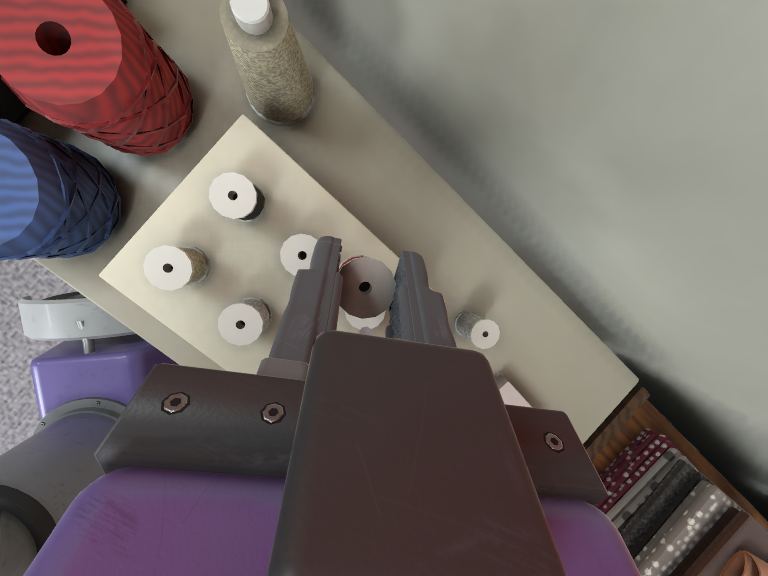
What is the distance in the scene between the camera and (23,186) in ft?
0.69

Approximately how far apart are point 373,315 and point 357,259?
26 mm

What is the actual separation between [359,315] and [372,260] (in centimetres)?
2.5

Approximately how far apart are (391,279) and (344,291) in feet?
0.07

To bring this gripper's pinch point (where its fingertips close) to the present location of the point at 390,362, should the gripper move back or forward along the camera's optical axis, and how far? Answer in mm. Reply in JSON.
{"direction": "back", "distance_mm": 105}

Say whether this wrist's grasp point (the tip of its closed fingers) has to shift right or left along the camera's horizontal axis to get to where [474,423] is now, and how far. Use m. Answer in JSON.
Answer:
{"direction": "right", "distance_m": 0.021}

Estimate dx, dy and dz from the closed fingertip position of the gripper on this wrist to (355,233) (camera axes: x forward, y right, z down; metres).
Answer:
(0.089, -0.013, -0.032)

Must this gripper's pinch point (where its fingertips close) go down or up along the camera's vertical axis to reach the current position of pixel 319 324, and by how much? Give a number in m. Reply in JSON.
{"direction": "down", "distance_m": 0.020}

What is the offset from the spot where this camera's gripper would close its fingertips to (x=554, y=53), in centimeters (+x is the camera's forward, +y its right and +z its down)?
(1.5, 9.7, -11.3)

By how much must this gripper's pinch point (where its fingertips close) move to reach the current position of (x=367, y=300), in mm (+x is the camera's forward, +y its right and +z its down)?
(-9, 1, 15)

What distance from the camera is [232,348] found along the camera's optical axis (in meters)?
0.24

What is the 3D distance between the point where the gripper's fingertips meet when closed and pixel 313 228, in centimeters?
10.1

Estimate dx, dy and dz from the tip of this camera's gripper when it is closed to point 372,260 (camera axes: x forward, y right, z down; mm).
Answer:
(-11, 3, -3)

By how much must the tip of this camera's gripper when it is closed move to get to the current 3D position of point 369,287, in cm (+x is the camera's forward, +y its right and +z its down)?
(0.1, 0.1, 0.9)

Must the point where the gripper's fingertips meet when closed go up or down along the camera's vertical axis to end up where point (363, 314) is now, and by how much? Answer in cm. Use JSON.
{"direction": "down", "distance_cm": 2.1}

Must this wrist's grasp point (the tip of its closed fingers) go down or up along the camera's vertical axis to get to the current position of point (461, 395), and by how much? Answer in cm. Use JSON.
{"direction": "down", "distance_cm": 2.5}

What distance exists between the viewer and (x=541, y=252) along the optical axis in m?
0.38

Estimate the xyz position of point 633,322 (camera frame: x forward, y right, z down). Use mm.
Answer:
(354, 267, 37)

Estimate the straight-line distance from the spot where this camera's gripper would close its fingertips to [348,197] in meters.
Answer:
0.18

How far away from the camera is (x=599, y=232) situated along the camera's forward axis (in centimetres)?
26.9
